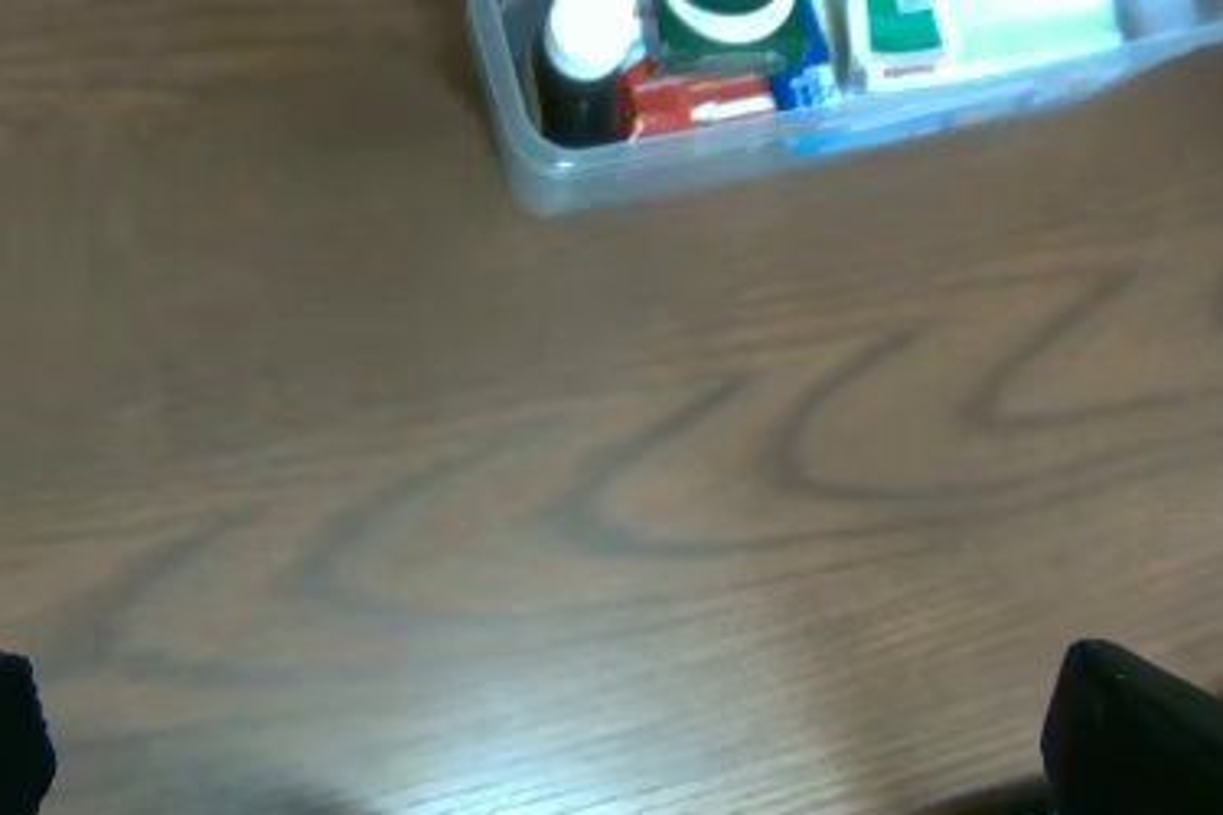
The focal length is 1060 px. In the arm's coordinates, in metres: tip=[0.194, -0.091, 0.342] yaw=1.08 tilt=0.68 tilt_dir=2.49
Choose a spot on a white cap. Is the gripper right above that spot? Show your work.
White cap: pixel (595, 30)
Where the gripper would land: (410, 585)
Gap right in the image ≈ 0.055 m
Gap up in the image ≈ 0.190 m
Image right, in the arm's axes = (cos(yaw), sin(yaw)) = (cos(1.08), sin(1.08)) = (0.471, 0.882)
Image up, in the arm's axes = (-sin(yaw), cos(yaw)) = (-0.882, 0.471)
Move = gap right * image right + gap up * image up = 0.055 * (0.471, 0.882) + 0.190 * (-0.882, 0.471) = (-0.142, 0.138) m
Target = tip + move = (0.194, -0.091) + (-0.142, 0.138) = (0.052, 0.047) m
Length of the move = sqrt((-0.142)^2 + 0.138^2) = 0.198 m
Lined up (within 0.02 m)? 0.198 >= 0.02, so no
